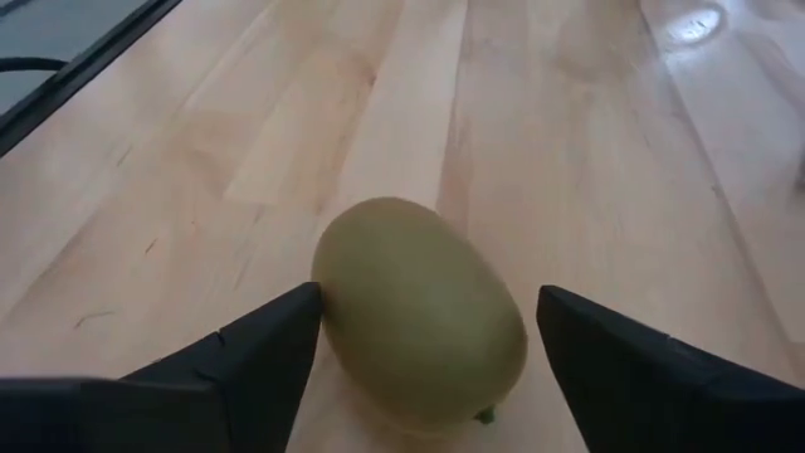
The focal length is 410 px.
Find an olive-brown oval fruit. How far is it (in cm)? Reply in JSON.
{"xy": [421, 316], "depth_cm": 9.4}
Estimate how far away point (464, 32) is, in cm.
28.0
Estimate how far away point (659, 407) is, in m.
0.064
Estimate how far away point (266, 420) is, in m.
0.073
